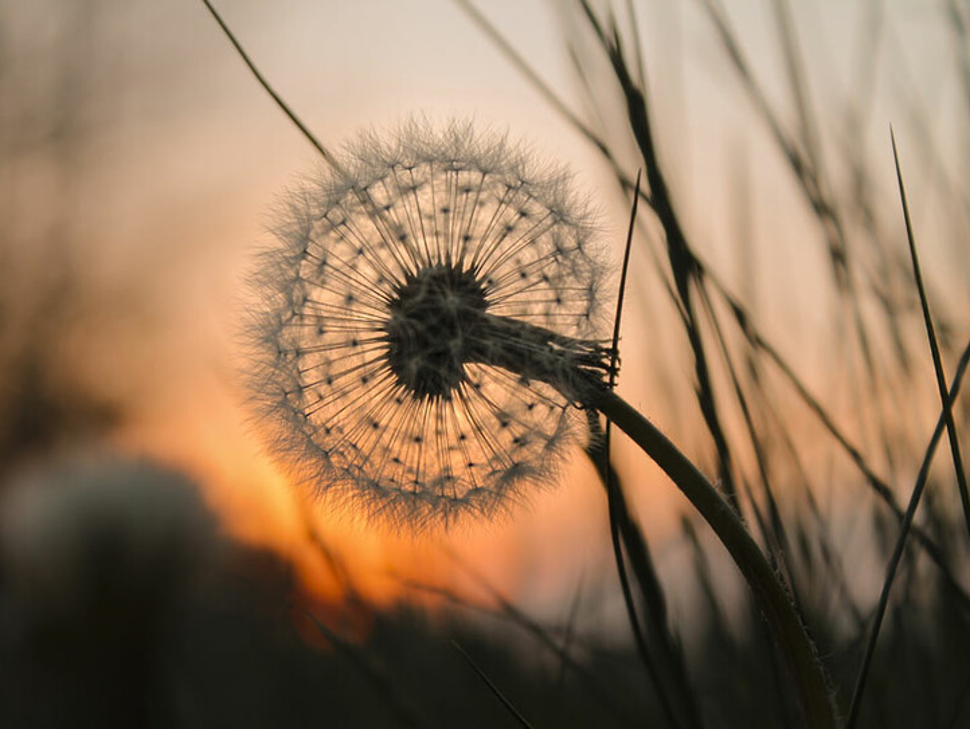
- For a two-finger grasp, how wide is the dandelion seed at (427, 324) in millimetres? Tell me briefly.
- That'd be about 46 mm.
